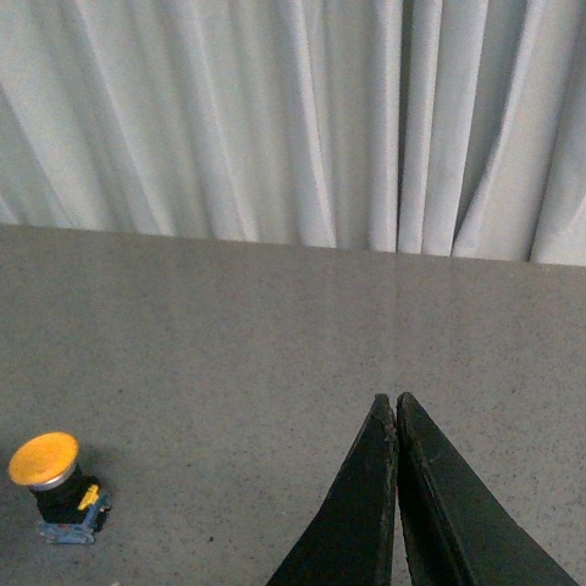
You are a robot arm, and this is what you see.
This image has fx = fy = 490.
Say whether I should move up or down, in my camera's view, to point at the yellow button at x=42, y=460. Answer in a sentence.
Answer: To point right at the yellow button at x=42, y=460, the image-frame shift for the gripper is down.
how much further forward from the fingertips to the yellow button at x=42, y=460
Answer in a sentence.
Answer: The axial distance from the jaws to the yellow button at x=42, y=460 is 13.1 cm.
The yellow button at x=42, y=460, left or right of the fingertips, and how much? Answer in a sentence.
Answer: Compared with the fingertips, the yellow button at x=42, y=460 sits off to the side by 20.2 cm to the left.
